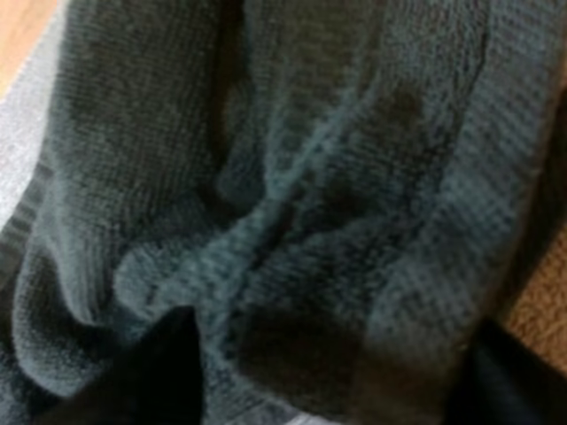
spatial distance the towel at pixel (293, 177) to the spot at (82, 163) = 57 mm
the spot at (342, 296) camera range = 112 mm
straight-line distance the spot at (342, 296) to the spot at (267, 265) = 17 mm
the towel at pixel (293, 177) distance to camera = 122 mm
